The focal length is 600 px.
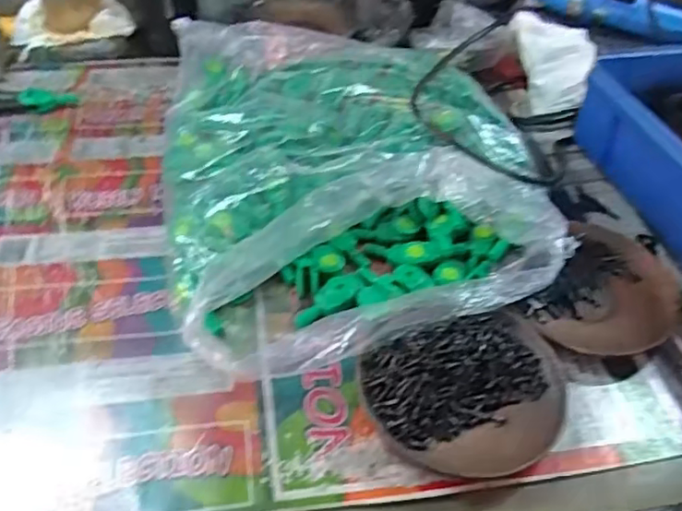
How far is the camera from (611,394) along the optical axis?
0.357 meters

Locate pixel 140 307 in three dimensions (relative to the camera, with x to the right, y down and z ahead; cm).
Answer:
(-12.8, 3.3, 38.3)

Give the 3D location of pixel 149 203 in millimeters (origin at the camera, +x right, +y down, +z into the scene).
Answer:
(-145, -39, 453)

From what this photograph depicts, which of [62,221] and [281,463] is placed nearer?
[281,463]

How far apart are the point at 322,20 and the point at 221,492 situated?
536 mm

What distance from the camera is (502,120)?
0.485 metres

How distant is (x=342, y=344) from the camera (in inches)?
13.55

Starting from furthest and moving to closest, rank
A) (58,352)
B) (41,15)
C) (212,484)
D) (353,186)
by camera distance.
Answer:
(41,15) → (353,186) → (58,352) → (212,484)

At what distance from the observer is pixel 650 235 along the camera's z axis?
0.463 m

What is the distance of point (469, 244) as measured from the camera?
1.398ft

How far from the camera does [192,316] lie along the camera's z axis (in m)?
0.355

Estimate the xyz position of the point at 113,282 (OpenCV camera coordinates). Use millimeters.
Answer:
(-150, 18, 395)

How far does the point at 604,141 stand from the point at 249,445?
1.226ft

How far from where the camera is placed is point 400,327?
0.348m

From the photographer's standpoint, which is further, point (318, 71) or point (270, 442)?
point (318, 71)

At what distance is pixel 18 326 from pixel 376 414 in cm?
22.5

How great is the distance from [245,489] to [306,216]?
0.559ft

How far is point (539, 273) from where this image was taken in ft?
1.228

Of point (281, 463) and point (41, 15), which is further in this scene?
point (41, 15)

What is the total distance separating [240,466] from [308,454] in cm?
3.6

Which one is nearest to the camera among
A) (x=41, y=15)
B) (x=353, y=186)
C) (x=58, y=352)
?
(x=58, y=352)

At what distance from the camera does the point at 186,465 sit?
31.0cm
